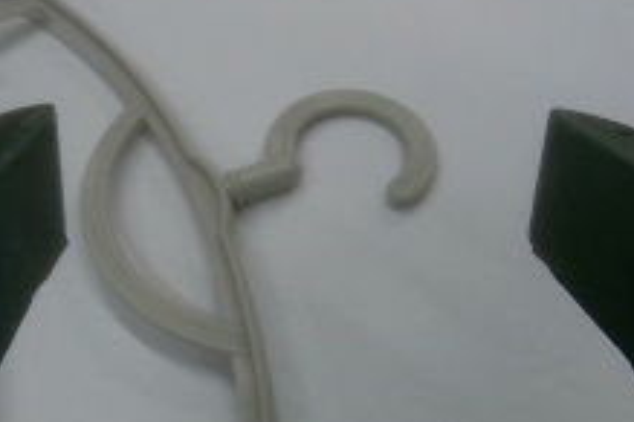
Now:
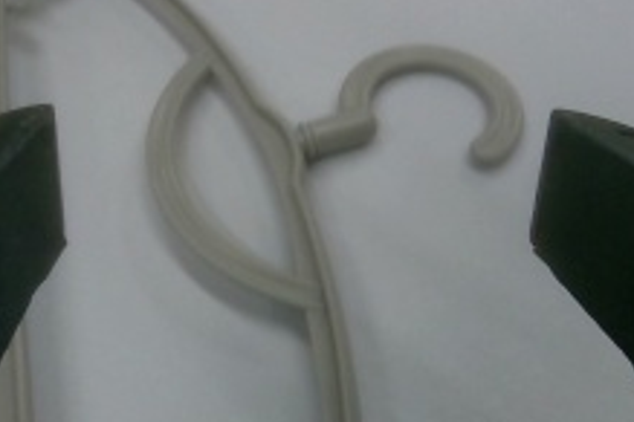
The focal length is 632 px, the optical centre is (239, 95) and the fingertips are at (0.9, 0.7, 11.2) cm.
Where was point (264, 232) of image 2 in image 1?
[195, 280]
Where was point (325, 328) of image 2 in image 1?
[250, 371]
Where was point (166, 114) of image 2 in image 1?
[101, 165]
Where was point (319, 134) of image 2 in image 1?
[246, 181]
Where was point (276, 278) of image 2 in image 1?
[205, 326]
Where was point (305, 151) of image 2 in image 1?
[233, 198]
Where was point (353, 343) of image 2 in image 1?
[277, 384]
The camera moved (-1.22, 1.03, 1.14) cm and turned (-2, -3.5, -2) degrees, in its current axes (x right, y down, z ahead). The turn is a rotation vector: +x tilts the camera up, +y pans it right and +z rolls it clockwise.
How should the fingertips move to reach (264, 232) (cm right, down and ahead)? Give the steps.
Same point in image 1: (195, 280)
Lens distortion: small
With the camera's turn undone = (195, 280) rotated by (2, 3.5, 2) degrees = (228, 255)
Parallax in x = 228 - 264 = -36 px
Pixels from centre = 228 - 239 = -11 px
Depth = (focal length · move right - pixels from centre · move ahead) / parallax = (632 · (-1.22) - (-11) · 1.14) / (-36) = (-771.04 - (-12.54)) / (-36) = -758.5 / (-36) = 21.1 cm
Right of the camera = (x - centre x) · depth / focal length = (264 - 239) · 21.1 / 632 = 0.8 cm
Down from the camera = (y - centre y) · depth / focal length = (232 - 95) · 21.1 / 632 = 4.6 cm
Offset = (right, down, depth) - fingertips = (0.8, 4.6, 21.1) - (0.9, 0.7, 11.2) = (-0.1, 3.9, 9.9) cm
If I closed now, would that point be between the fingertips? no
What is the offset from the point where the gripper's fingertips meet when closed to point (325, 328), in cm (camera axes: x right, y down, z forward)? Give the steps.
Same point in image 1: (250, 371)
Lens distortion: small
With the camera's turn undone = (250, 371) rotated by (2, 3.5, 2) degrees = (279, 347)
Parallax in x = 279 - 325 = -46 px
Pixels from centre = 279 - 239 = 40 px
Depth = (focal length · move right - pixels from centre · move ahead) / parallax = (632 · (-1.22) - 40 · 1.14) / (-46) = (-771.04 - 45.6) / (-46) = -816.64 / (-46) = 17.8 cm
Right of the camera = (x - centre x) · depth / focal length = (325 - 239) · 17.8 / 632 = 2.4 cm
Down from the camera = (y - centre y) · depth / focal length = (328 - 95) · 17.8 / 632 = 6.6 cm
Offset = (right, down, depth) - fingertips = (2.4, 6.6, 17.8) - (0.9, 0.7, 11.2) = (1.5, 5.9, 6.6) cm
If I closed now, would that point be between the fingertips? no
